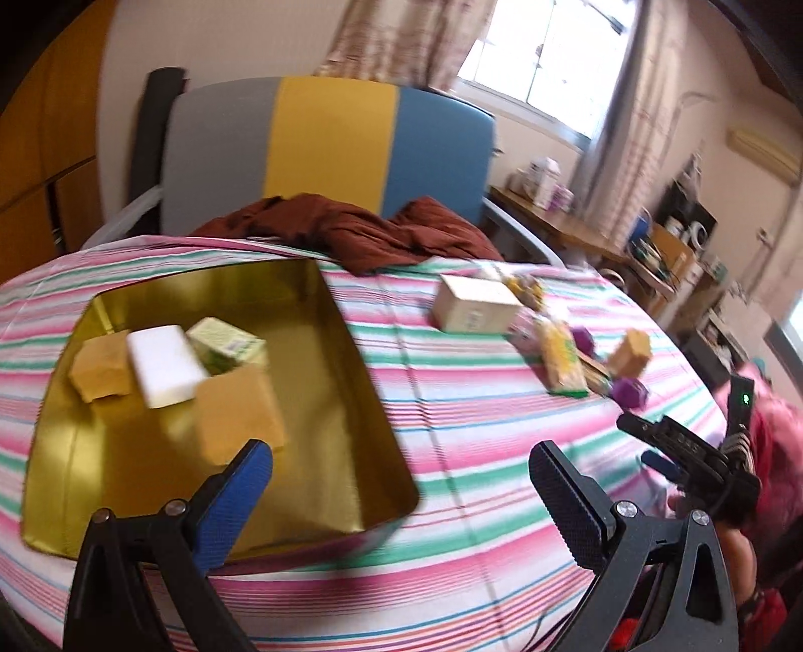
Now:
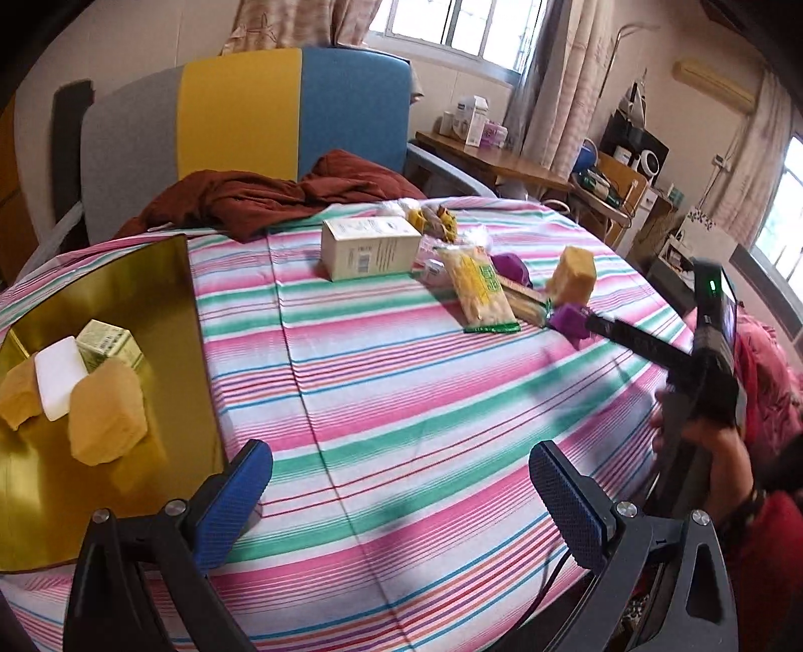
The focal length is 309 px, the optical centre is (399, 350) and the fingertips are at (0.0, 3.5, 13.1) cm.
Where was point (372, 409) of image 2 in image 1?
[486, 448]
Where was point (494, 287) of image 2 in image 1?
[573, 358]
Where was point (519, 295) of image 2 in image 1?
[589, 366]
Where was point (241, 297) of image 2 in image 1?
[367, 331]
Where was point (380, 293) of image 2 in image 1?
[483, 350]
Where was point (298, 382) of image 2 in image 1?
[427, 418]
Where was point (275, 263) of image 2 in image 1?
[393, 304]
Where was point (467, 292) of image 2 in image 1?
[553, 360]
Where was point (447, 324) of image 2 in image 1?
[535, 385]
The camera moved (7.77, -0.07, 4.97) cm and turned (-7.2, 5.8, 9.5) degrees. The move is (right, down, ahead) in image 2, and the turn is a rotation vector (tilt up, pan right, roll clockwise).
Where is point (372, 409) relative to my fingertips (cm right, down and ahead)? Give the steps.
Same point in image 1: (486, 448)
Lens distortion: too large to triangulate
Estimated depth ~ 21.4 cm
Right of the camera = (x - centre x) * depth / focal length = (372 - 399) * 21.4 / 309 = -1.9 cm
Down from the camera = (y - centre y) * depth / focal length = (409 - 350) * 21.4 / 309 = 4.1 cm
Offset = (right, down, depth) - fingertips = (-1.9, 4.1, 21.4) - (0.0, 3.5, 13.1) = (-1.9, 0.6, 8.3) cm
Between the fingers? no
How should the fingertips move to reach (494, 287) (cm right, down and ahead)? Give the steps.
Same point in image 1: (573, 358)
Lens distortion: too large to triangulate
Estimated depth ~ 30.6 cm
Right of the camera ~ 9.9 cm
Down from the camera ~ -6.6 cm
Offset = (right, down, depth) - fingertips = (9.9, -6.6, 30.6) - (0.0, 3.5, 13.1) = (9.9, -10.1, 17.5) cm
Between the fingers? no
